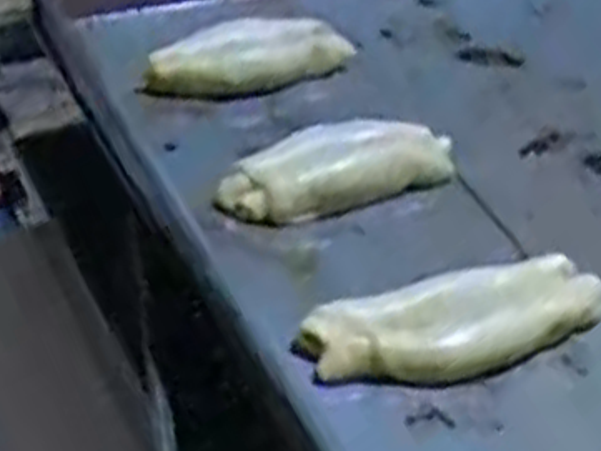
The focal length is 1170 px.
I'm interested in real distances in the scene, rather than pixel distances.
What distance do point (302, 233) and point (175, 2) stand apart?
0.625 ft

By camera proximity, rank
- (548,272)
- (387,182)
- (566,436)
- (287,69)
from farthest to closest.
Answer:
(287,69) → (387,182) → (548,272) → (566,436)

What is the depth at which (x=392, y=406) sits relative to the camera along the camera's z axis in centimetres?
41.4

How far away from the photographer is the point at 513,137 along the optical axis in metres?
0.56

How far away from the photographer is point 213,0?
62.6 cm

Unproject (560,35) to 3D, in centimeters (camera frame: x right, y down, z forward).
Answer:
(14.1, -10.3, 63.9)

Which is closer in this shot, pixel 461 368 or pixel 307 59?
pixel 461 368

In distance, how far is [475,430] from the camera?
410 millimetres

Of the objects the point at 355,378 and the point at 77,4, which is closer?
the point at 355,378

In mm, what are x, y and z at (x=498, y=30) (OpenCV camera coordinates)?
(108, -106, 638)

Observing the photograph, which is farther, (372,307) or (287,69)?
(287,69)

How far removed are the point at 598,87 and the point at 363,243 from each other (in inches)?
7.19

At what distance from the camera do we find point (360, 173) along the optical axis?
50.3 centimetres

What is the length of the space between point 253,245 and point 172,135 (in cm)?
8.6

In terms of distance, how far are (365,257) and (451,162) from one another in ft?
0.22

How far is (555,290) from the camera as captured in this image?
45.2cm

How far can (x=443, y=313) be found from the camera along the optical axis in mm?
436

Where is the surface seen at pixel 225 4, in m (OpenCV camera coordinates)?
(-0.040, -0.119, 0.628)

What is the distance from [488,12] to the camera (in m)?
0.65

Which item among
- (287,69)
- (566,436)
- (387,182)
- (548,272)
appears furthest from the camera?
(287,69)

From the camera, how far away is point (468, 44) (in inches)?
24.51

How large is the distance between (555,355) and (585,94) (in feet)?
0.64

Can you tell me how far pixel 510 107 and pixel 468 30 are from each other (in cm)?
7.0
